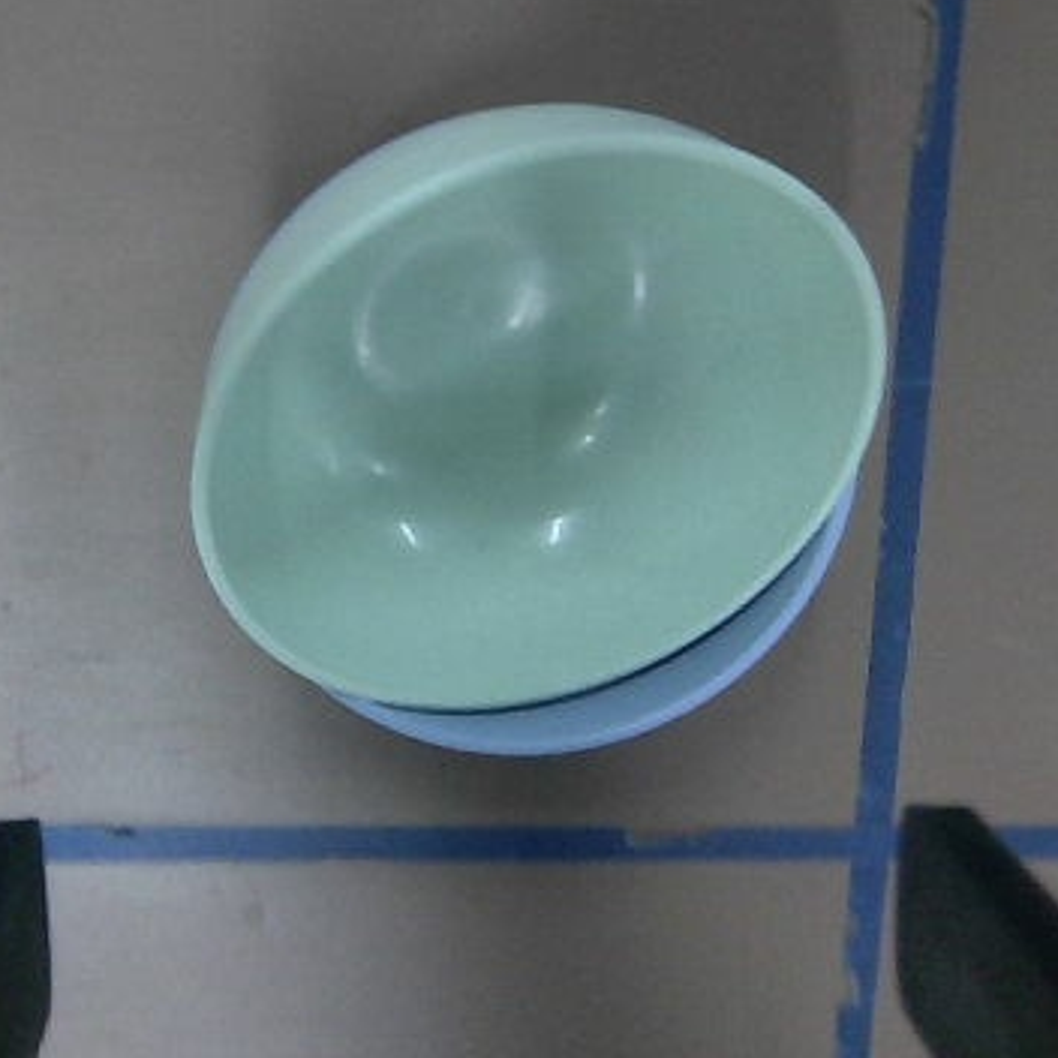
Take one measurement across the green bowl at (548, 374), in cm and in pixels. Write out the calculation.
Physical size ≈ 13.3 cm
Opposite edges: (202, 407), (876, 407)
Apparent size = 876 - 202 = 674 px
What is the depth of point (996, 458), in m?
0.348
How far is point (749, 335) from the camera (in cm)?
29.8
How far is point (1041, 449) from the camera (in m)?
0.348
